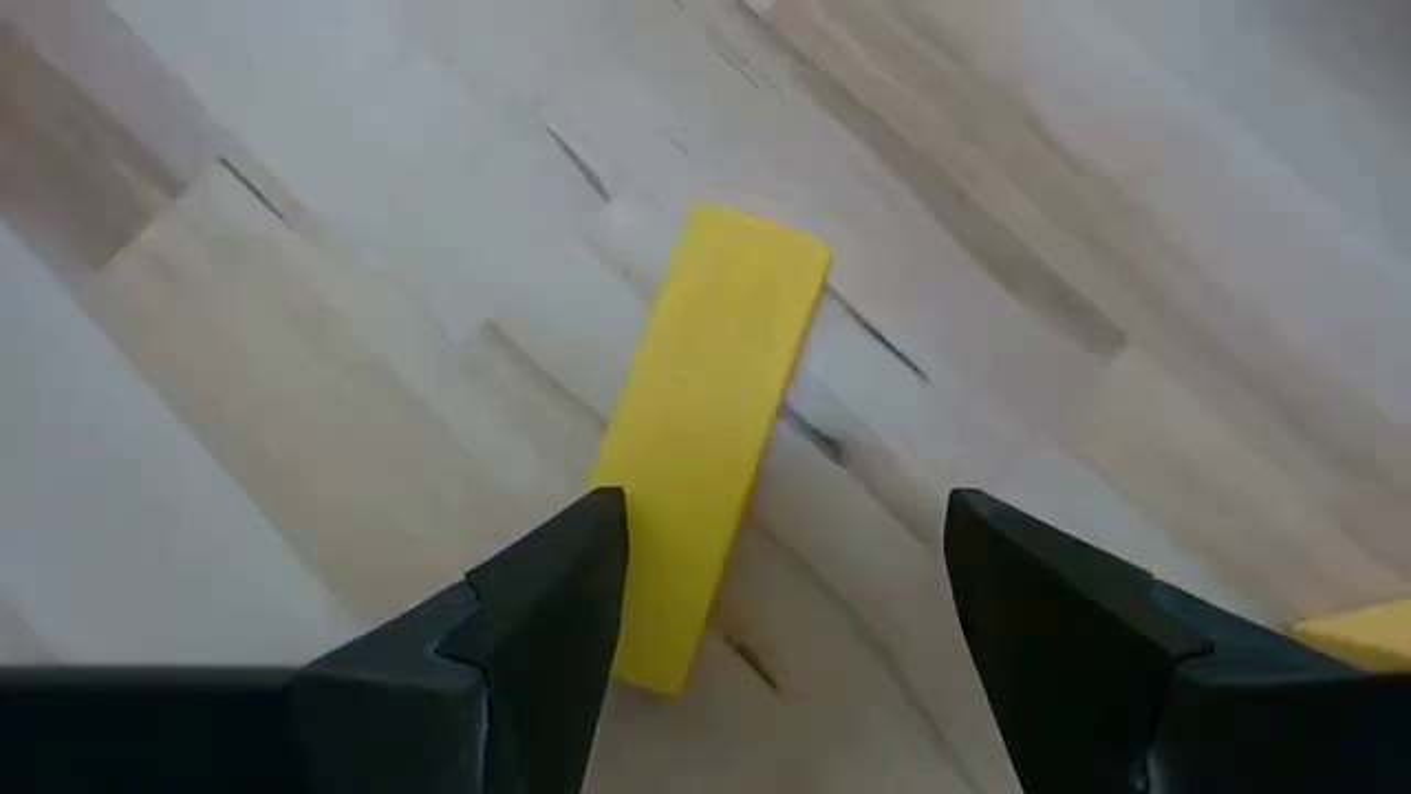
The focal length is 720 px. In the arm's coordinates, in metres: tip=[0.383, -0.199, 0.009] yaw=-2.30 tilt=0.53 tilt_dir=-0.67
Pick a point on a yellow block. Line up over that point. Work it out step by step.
Yellow block: pixel (737, 298)
Where the gripper would land: (780, 520)
Offset right in the image ~ -0.007 m
Offset up in the image ~ 0.037 m
Image right, in the arm's axes = (cos(yaw), sin(yaw)) = (cos(-2.30), sin(-2.30)) = (-0.666, -0.746)
Image up, in the arm's axes = (-sin(yaw), cos(yaw)) = (0.746, -0.666)
Move = offset right * image right + offset up * image up = -0.007 * (-0.666, -0.746) + 0.037 * (0.746, -0.666) = (0.032, -0.019) m
Target = tip + move = (0.383, -0.199) + (0.032, -0.019) = (0.415, -0.218) m
Length of the move = sqrt(0.032**2 + (-0.019)**2) = 0.037 m
Lined up to begin with (within 0.02 m)? 0.037 >= 0.02, so no
